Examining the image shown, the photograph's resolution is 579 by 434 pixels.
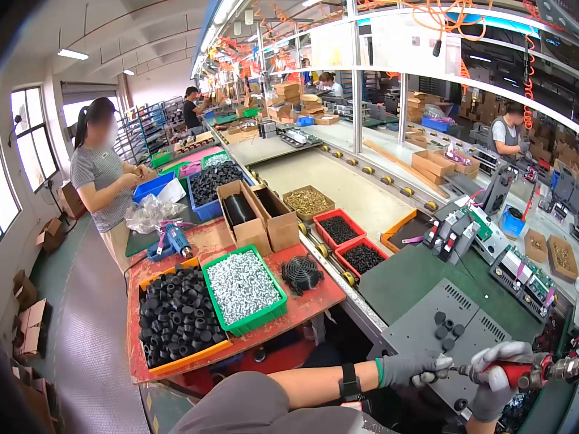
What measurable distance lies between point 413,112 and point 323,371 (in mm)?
2348

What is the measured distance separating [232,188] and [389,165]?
0.826 m

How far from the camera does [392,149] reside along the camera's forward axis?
141.7 cm

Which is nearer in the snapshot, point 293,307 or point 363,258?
point 293,307

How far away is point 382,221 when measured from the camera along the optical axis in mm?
890

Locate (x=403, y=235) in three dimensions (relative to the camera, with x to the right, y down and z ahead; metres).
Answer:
(0.452, 0.076, 0.803)

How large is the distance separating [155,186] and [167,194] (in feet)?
0.423

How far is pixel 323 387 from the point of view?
0.289 m

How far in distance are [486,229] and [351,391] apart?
0.656 metres

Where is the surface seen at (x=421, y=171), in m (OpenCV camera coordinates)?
(0.672, -0.237, 0.974)

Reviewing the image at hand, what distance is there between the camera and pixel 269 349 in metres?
0.829

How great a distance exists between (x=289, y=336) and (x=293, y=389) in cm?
60.3

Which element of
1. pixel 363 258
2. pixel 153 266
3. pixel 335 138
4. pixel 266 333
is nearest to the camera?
pixel 266 333

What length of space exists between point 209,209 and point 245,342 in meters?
0.565

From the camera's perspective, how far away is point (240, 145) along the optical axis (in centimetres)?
166.4

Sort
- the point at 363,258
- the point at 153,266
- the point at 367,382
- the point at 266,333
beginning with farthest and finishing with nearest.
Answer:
1. the point at 153,266
2. the point at 363,258
3. the point at 266,333
4. the point at 367,382

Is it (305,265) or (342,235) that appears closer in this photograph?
(305,265)

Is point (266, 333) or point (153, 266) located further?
point (153, 266)

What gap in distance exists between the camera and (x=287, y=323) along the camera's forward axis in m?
0.521

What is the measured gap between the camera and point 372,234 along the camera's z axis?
2.732 feet

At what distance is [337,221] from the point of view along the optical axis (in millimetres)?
876

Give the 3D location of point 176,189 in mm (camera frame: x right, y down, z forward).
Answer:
(-613, -147, 1088)

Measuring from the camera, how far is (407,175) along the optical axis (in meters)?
1.007
